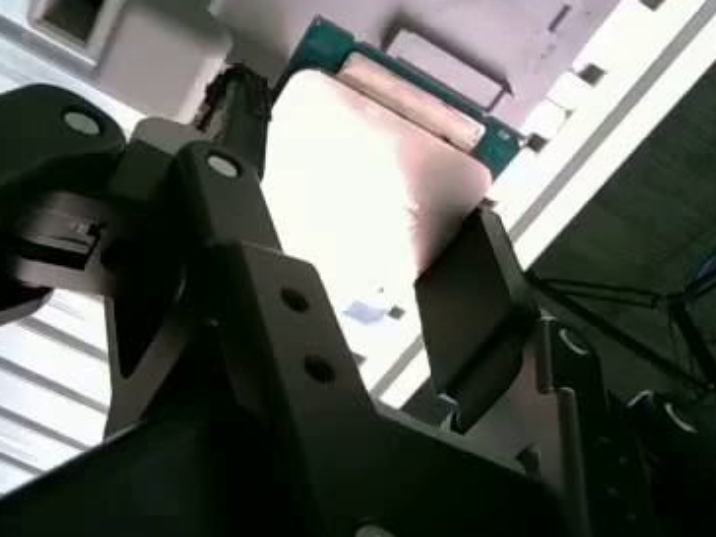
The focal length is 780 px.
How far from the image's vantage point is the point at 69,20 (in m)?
0.303

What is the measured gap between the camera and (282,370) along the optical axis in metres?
0.078

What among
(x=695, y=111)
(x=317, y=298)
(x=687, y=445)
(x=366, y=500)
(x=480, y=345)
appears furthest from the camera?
(x=695, y=111)

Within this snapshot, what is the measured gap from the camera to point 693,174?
1.308 m

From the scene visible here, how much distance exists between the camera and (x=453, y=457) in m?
0.091

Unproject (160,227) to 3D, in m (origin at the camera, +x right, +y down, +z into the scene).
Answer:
(-0.028, -0.006, 0.108)

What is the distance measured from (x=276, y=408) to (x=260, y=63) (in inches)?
11.32

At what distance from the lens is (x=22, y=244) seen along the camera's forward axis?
0.102 m

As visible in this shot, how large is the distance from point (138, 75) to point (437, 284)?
10.2 centimetres

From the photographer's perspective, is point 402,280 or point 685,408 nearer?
point 685,408

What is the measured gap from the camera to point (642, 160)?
4.244 ft

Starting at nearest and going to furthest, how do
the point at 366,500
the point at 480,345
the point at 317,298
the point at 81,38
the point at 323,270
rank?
the point at 366,500
the point at 317,298
the point at 480,345
the point at 323,270
the point at 81,38

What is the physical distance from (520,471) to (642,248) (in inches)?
54.17

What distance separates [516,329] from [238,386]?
6.4 centimetres

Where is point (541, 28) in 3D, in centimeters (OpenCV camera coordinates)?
(7.7, -10.1, 32.9)

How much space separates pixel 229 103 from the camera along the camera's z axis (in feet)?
0.440

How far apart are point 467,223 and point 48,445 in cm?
42.1

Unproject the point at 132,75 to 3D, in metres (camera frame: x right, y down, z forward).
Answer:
(-0.060, -0.051, 0.202)

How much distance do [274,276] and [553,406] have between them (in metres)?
0.041

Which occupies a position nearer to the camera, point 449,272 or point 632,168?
point 449,272

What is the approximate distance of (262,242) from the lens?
3.91 inches

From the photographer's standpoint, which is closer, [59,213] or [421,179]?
[59,213]

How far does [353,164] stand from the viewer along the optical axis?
14.4 centimetres
